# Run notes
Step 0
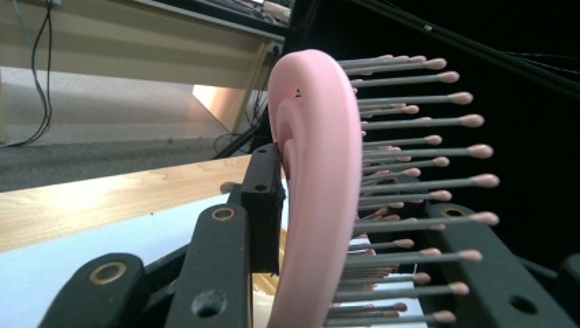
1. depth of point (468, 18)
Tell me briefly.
Roughly 98.3 centimetres.
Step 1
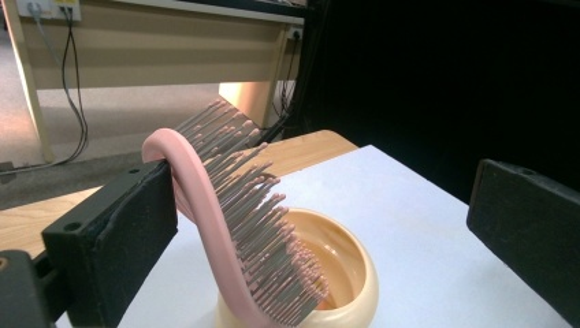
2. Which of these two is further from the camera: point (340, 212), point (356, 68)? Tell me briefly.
Probably point (356, 68).
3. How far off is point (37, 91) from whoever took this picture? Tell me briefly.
Somewhere near 117.2 centimetres.
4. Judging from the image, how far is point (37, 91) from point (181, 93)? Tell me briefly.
Approximately 100.9 centimetres.
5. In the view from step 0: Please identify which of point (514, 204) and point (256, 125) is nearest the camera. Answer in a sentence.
It looks like point (514, 204) is nearer.
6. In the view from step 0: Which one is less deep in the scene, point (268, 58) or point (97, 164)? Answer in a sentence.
Point (97, 164) is in front.
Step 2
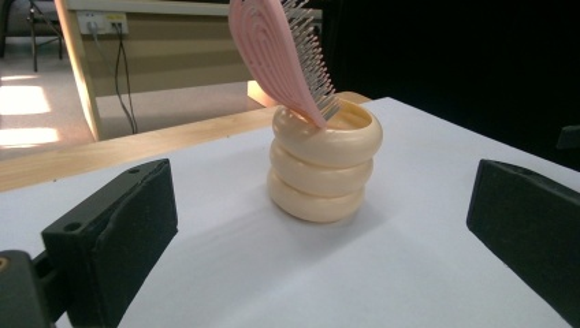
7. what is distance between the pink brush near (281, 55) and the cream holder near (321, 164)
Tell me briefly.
Around 10.1 centimetres, point to point.
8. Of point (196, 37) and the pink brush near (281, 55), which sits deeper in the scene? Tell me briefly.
Point (196, 37).
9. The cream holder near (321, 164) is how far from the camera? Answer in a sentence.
I'd say 25.3 centimetres.
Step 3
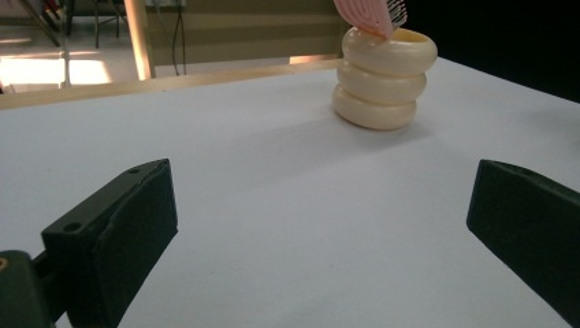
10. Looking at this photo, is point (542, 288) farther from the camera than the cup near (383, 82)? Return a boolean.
false
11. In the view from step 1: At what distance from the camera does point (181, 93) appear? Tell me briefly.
Looks like 213.1 centimetres.
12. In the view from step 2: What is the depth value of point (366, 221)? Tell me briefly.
About 30.4 centimetres from the camera.
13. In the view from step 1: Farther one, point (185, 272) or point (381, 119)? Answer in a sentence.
Point (381, 119) is more distant.
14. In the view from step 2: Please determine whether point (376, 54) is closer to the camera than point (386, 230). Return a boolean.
false
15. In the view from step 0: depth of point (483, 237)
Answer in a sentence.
That's 6.7 centimetres.
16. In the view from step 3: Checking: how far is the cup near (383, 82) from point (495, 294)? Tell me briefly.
Around 21.3 centimetres.
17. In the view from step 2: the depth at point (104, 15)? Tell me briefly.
Somewhere near 117.9 centimetres.
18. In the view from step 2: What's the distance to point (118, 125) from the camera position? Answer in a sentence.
The depth is 176.5 centimetres.
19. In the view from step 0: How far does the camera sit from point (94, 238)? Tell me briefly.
Around 30.9 centimetres.
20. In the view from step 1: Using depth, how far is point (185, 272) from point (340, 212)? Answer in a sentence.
The distance is about 20.5 centimetres.
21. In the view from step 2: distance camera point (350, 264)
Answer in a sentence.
I'd estimate 25.6 centimetres.
